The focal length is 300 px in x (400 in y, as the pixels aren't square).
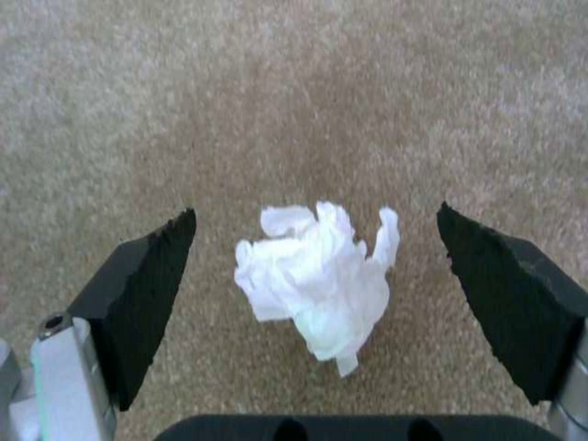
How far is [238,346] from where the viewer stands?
0.503ft

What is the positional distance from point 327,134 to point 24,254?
0.194 meters

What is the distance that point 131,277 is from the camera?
3.14 inches

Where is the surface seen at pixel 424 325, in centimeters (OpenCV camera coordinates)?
(6.6, 3.9, 15.0)

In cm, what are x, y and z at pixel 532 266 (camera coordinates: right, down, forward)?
(6.5, 0.9, 8.1)

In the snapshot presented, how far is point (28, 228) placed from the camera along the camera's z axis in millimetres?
187

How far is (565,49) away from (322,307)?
230 millimetres

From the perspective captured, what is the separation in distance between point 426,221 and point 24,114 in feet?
0.945

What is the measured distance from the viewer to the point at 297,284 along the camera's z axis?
0.368 ft

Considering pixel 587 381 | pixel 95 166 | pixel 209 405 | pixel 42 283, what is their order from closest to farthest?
pixel 587 381, pixel 209 405, pixel 42 283, pixel 95 166

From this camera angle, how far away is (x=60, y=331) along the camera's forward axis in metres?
0.065

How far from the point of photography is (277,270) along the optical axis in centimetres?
11.4

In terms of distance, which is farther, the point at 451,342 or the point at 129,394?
the point at 451,342

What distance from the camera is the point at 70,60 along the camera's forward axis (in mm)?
240

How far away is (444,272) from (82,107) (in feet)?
0.847

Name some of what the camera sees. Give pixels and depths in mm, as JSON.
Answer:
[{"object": "white paper wad", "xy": [319, 278], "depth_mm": 111}]

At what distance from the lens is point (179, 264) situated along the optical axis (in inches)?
4.29

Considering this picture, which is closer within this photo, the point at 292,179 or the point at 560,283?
the point at 560,283
